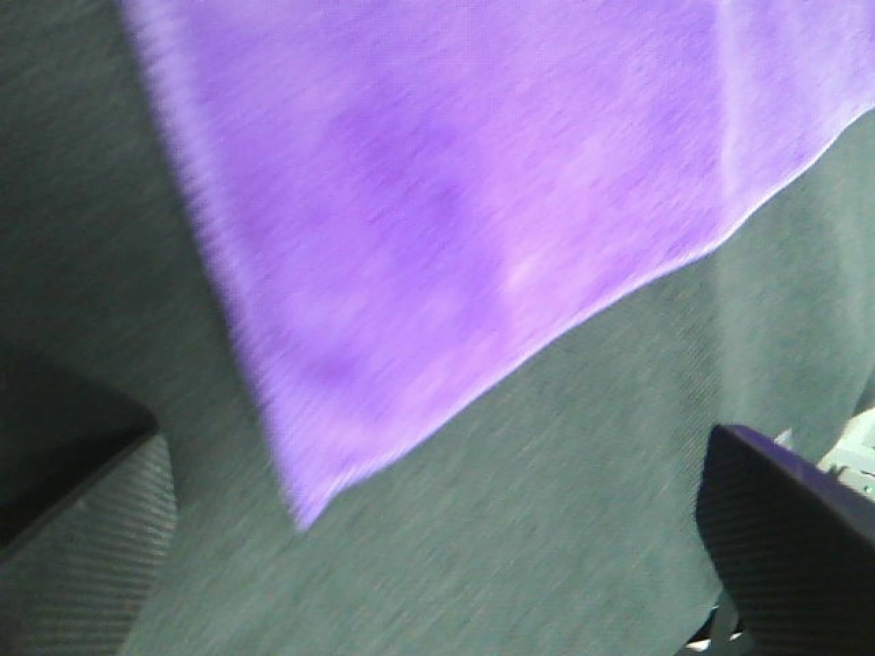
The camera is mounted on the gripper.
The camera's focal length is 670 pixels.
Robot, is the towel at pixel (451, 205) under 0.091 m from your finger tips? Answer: Yes.
